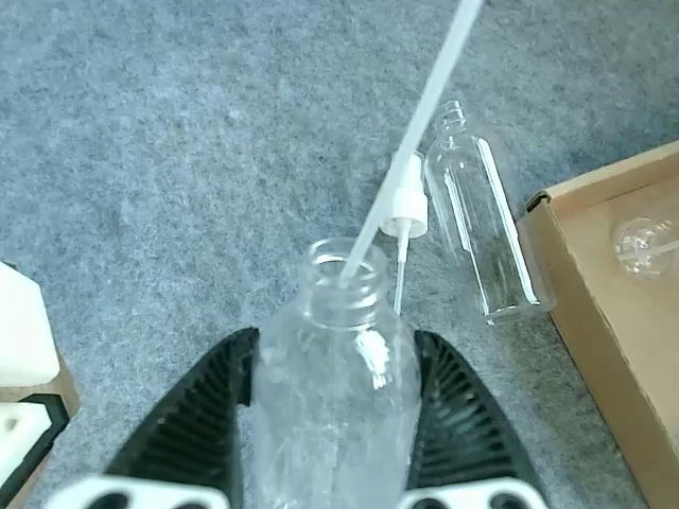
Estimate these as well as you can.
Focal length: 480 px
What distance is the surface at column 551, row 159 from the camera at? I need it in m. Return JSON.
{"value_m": 0.268}
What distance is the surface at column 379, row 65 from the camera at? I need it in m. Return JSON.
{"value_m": 0.276}
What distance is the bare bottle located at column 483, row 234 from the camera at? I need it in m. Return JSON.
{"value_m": 0.247}
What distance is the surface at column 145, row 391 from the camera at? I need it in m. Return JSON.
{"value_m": 0.202}
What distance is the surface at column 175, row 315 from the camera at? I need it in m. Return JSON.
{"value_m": 0.214}
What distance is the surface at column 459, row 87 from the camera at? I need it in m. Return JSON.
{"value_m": 0.277}
